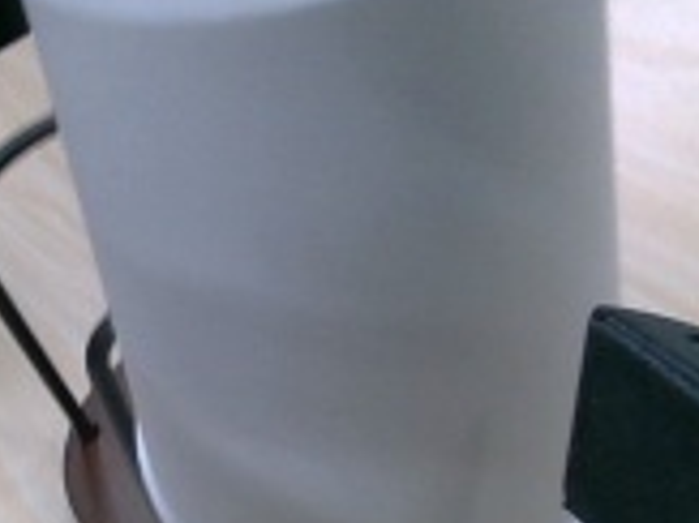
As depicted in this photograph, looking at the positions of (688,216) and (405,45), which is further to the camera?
(688,216)

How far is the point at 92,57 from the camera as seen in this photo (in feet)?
0.340

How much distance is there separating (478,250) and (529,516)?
0.158ft

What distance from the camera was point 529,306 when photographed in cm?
12.7

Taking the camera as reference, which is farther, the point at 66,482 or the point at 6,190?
the point at 6,190

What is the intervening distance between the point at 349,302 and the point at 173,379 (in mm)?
31

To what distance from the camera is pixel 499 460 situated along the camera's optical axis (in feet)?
0.449

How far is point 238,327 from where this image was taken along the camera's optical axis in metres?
0.119

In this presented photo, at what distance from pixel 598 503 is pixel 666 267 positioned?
0.289 m

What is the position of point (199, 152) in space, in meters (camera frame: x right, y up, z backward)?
(-0.017, 0.012, -0.105)

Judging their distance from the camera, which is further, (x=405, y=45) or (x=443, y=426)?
(x=443, y=426)

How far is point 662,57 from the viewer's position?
0.463 meters

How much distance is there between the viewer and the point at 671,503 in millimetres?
90

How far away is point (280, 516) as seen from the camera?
0.139m

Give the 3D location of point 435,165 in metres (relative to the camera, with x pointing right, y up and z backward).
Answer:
(0.009, 0.011, -0.109)

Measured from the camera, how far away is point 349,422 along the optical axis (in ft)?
0.417

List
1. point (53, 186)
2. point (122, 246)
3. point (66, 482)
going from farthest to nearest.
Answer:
point (53, 186) → point (66, 482) → point (122, 246)

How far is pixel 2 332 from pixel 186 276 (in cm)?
29.9

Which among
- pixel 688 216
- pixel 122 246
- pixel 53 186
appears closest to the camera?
pixel 122 246

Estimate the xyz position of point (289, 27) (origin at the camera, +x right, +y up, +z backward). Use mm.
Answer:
(-6, 24, -97)

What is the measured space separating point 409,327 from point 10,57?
50.2 centimetres

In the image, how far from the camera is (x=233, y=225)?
0.110 m

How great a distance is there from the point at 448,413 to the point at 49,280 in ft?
1.027
